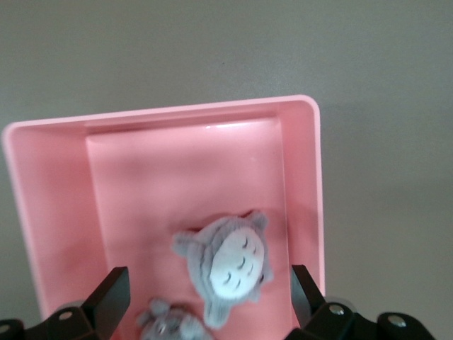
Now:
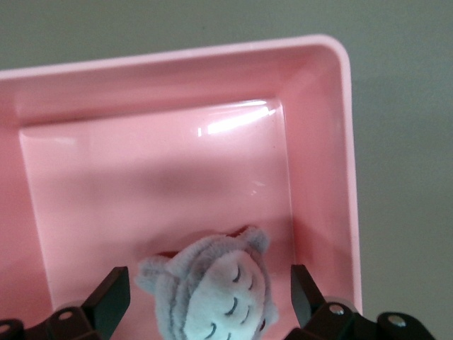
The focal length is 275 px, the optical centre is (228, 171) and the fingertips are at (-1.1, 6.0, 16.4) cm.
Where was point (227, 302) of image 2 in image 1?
[238, 260]
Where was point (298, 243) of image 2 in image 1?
[289, 224]
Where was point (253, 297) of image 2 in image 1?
[255, 257]
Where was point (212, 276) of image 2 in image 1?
[228, 243]
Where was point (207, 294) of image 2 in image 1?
[225, 254]
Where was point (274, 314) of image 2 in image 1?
[270, 273]
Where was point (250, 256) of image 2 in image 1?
[255, 231]
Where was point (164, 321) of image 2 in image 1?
[196, 272]
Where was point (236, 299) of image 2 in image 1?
[244, 258]
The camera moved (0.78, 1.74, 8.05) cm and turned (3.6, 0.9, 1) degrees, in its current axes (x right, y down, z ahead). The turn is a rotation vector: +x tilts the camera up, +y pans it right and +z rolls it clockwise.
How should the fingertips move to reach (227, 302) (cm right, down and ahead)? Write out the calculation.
In image 1: (238, 260)
Lens distortion: small
With the camera's turn undone = (238, 260) rotated by (-3.6, -0.9, -1) degrees = (236, 279)
Parallax in y = 279 − 302 = -23 px
Pixels from centre = 279 − 171 = 108 px
Depth = (focal length × move down − pixels from centre × move ahead) / parallax = (275 × 1.74 − 108 × 8.05) / (-23) = (478.5 − 869.4) / (-23) = -390.9 / (-23) = 17.0 cm
Right of the camera = (x − centre x) × depth / focal length = (227 − 228) × 17.0 / 275 = -0.1 cm
Down from the camera = (y − centre y) × depth / focal length = (302 − 171) × 17.0 / 275 = 8.1 cm
From the fingertips = (right, down, depth) − fingertips = (-0.1, 8.1, 17.0) − (-1.1, 6.0, 16.4) = (1.0, 2.1, 0.6) cm
Between the fingers? no
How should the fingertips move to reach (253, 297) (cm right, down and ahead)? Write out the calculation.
In image 1: (255, 257)
Lens distortion: small
With the camera's turn undone = (255, 257) rotated by (-3.6, -0.9, -1) degrees = (253, 276)
Parallax in y = 276 − 297 = -21 px
Pixels from centre = 276 − 171 = 105 px
Depth = (focal length × move down − pixels from centre × move ahead) / parallax = (275 × 1.74 − 105 × 8.05) / (-21) = (478.5 − 845.25) / (-21) = -366.75 / (-21) = 17.5 cm
Right of the camera = (x − centre x) × depth / focal length = (253 − 228) × 17.5 / 275 = 1.6 cm
Down from the camera = (y − centre y) × depth / focal length = (297 − 171) × 17.5 / 275 = 8.0 cm
From the fingertips = (right, down, depth) − fingertips = (1.6, 8.0, 17.5) − (-1.1, 6.0, 16.4) = (2.7, 2.0, 1.1) cm
Between the fingers? no
